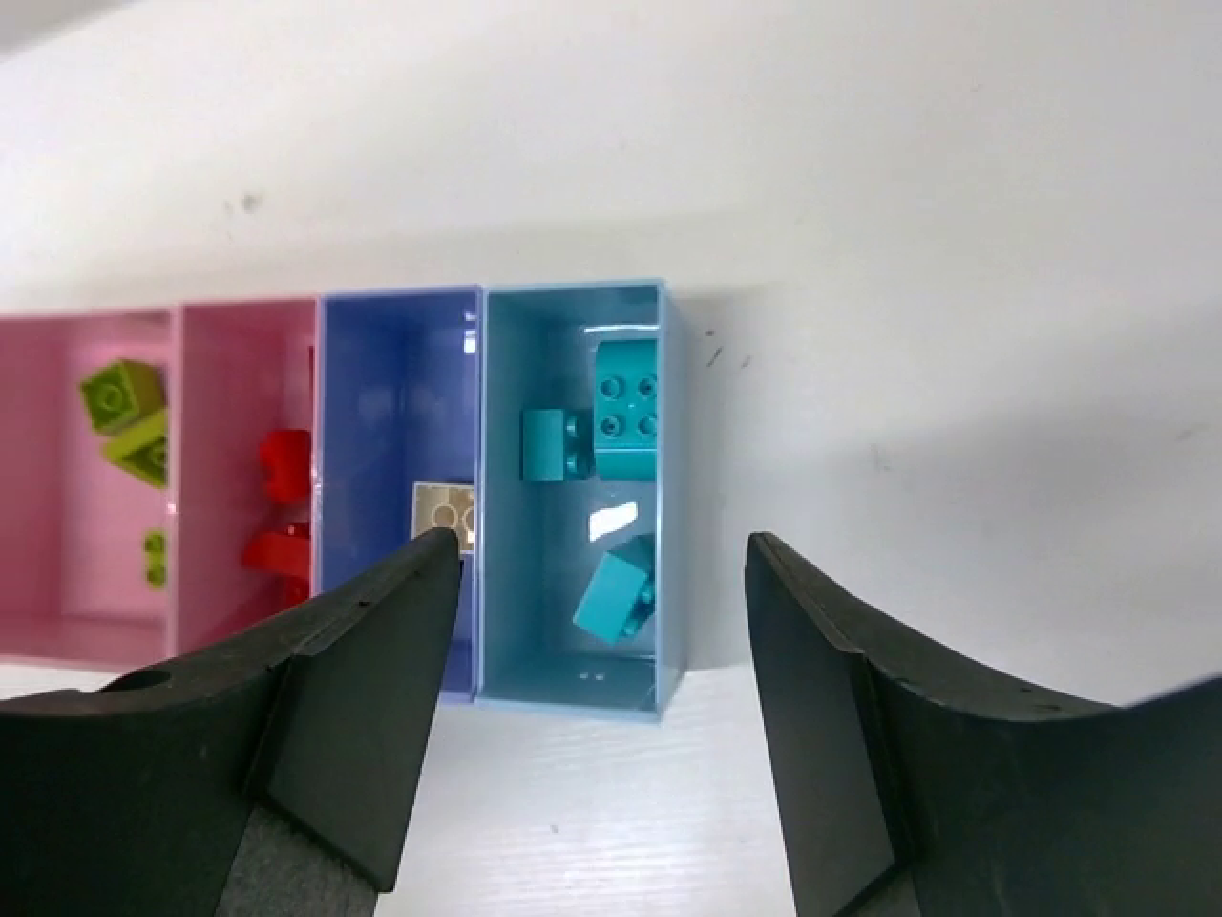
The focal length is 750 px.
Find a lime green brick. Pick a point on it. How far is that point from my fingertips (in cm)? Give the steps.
Where the fingertips would meet: at (598, 549), depth ~ 14.9 cm
Lime green brick: at (121, 392), depth ~ 39.6 cm
Ahead = object depth - fingertip depth = 39.6 - 14.9 = 24.7 cm
Right of the fingertips ~ -26.5 cm
Down from the fingertips ~ -5.1 cm
Straight-line distance = sqrt(ahead**2 + right**2 + down**2) = sqrt(24.7**2 + (-26.5)**2 + (-5.1)**2) = 36.6 cm
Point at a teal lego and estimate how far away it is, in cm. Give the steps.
Pixel: (625, 363)
Edge pixels: (626, 341), (626, 478)
Apparent size = 478 - 341 = 137 px
True size ~ 5.9 cm
Distance from the camera = focal length * true size / apparent size = 750 * 5.9 / 137 = 32.3 cm
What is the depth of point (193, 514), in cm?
34.1
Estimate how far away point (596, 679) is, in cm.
31.8
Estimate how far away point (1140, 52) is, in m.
0.32
